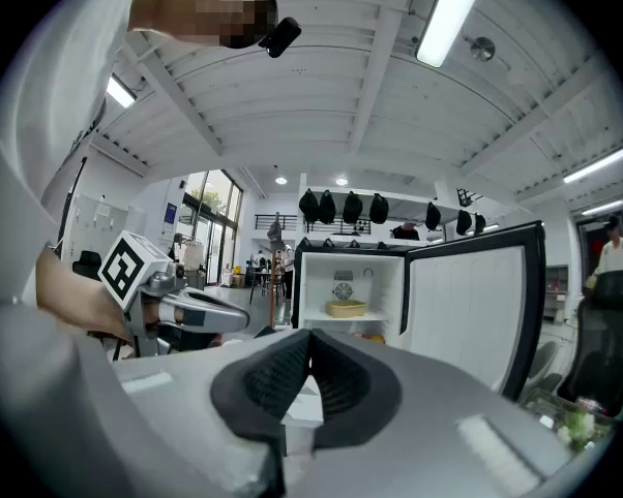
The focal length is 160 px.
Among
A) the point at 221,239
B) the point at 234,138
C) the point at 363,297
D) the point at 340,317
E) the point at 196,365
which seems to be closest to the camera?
the point at 196,365

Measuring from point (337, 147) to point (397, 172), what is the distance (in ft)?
3.24

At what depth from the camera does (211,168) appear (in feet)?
7.11

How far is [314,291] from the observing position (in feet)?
2.38

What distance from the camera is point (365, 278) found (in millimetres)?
734

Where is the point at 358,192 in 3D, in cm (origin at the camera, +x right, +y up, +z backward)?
(40.9, 49.1, -128.7)

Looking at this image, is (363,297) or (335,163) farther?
(335,163)

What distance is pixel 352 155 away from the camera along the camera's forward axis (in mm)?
2026

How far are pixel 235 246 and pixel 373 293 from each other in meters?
6.08

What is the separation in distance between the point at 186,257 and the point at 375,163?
4.53 metres

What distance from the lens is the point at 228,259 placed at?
218.76 inches

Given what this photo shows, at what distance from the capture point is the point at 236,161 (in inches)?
81.76

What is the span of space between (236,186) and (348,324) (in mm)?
6876

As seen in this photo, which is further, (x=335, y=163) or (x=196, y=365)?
(x=335, y=163)

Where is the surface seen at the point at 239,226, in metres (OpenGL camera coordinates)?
(-2.903, 0.906, -5.954)

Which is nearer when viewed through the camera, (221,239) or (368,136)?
(368,136)

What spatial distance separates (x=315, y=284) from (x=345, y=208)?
2.498 feet

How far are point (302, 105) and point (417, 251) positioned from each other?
197.4 cm

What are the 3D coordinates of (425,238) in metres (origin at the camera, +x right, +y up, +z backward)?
(1.802, 0.176, -2.146)

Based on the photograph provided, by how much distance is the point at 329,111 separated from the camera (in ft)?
4.88

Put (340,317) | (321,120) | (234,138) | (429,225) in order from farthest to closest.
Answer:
1. (234,138)
2. (321,120)
3. (429,225)
4. (340,317)

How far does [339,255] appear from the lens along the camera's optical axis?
539 mm

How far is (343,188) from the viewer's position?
4.310 feet
